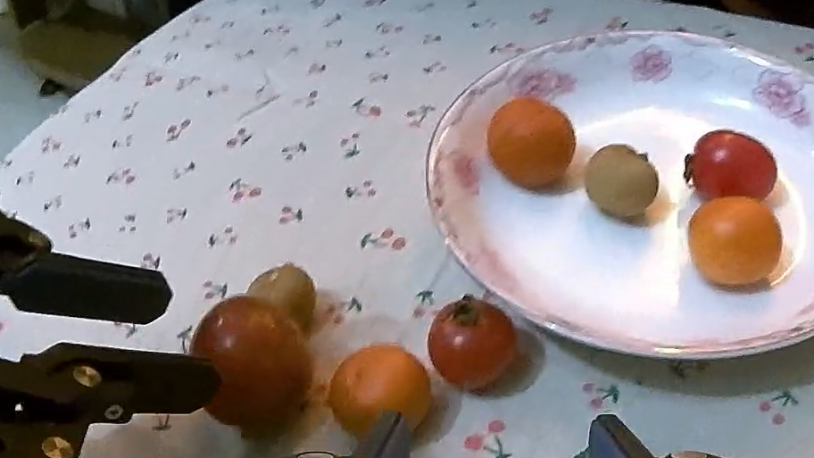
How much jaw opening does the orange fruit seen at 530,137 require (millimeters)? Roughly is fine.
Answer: Around 36 millimetres, I'd say.
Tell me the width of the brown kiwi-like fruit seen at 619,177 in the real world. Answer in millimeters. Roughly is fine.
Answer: roughly 28 millimetres
